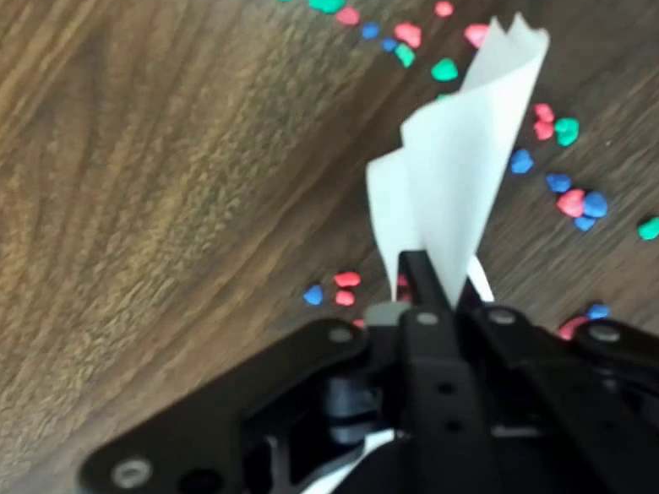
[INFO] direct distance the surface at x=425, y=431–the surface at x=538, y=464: 1.8 centimeters
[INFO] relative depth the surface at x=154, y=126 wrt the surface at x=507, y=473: 11.7 centimeters
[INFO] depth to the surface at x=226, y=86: 20.0 centimeters
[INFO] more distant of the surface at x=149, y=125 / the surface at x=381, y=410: the surface at x=149, y=125
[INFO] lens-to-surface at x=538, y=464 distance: 9.2 centimeters
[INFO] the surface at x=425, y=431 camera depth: 8.8 centimeters
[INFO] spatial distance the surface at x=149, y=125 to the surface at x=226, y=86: 2.9 centimeters
